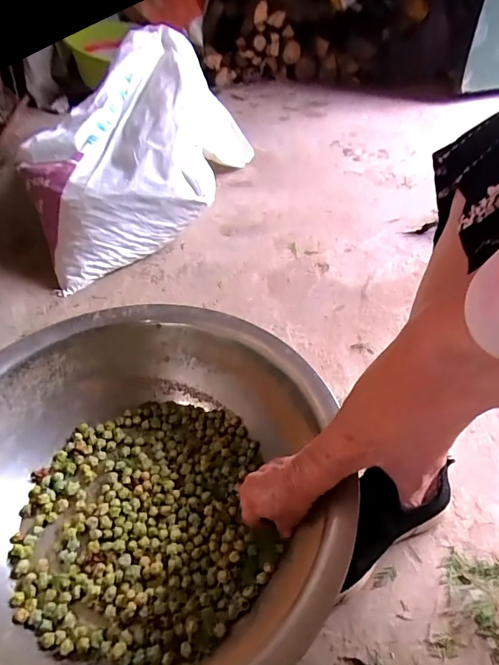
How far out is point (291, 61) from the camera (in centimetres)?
210.5

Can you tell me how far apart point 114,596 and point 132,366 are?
0.939 ft

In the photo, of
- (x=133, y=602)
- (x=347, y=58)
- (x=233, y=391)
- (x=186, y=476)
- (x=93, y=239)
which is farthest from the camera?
(x=347, y=58)

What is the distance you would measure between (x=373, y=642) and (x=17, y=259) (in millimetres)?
921

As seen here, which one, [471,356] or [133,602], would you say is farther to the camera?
[133,602]

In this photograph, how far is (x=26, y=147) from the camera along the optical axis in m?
0.881

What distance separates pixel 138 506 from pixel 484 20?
213.7 centimetres

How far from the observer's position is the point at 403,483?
0.435 metres

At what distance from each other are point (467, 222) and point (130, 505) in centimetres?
47.8

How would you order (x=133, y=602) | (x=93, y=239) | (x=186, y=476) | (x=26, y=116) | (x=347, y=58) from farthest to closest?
(x=347, y=58), (x=26, y=116), (x=93, y=239), (x=186, y=476), (x=133, y=602)

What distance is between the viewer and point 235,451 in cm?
57.3

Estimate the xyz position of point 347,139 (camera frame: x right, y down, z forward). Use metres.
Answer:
(0.360, -0.711, 1.518)

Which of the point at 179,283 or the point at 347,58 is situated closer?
the point at 179,283

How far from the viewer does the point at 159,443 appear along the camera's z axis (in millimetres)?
582

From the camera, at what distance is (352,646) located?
0.428 meters

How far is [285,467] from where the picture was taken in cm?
41.9

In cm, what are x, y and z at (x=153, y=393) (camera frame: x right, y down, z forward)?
(-14.6, 9.2, 62.5)

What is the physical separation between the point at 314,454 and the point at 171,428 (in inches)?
10.69

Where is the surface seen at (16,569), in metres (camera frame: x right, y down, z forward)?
(-0.263, 0.268, 0.465)

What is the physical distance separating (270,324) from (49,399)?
392 mm

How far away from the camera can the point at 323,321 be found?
2.587 ft

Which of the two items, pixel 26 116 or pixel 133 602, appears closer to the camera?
pixel 133 602

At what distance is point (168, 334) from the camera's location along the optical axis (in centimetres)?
59.0
